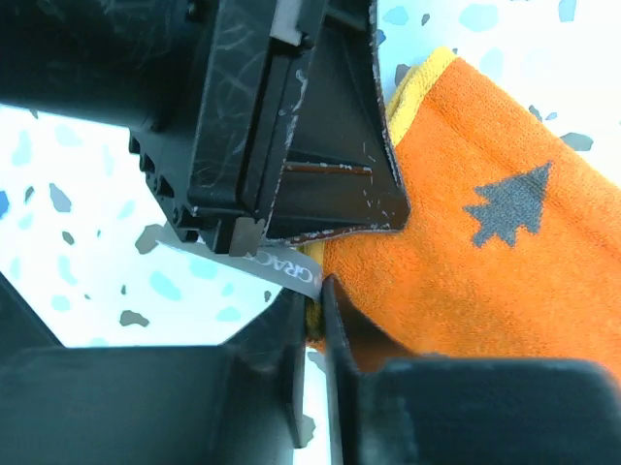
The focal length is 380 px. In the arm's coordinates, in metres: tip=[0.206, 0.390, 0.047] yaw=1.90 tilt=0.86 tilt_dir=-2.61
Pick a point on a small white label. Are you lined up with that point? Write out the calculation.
Small white label: at (277, 270)
Going straight down, the gripper lands at: (314, 284)
Error right in the image ≈ -0.008 m
Error up in the image ≈ 0.008 m
Image right, in the arm's axes = (cos(yaw), sin(yaw)) = (cos(1.90), sin(1.90)) = (-0.323, 0.946)
Image up, in the arm's axes = (-sin(yaw), cos(yaw)) = (-0.946, -0.323)
Move = error right × image right + error up × image up = -0.008 × (-0.323, 0.946) + 0.008 × (-0.946, -0.323) = (-0.005, -0.010) m
Goal = tip + move = (0.206, 0.390) + (-0.005, -0.010) = (0.201, 0.380) m
Distance to move = √((-0.005)² + (-0.010)²) = 0.011 m
Lined up (within 0.02 m)? 0.011 < 0.02, so yes
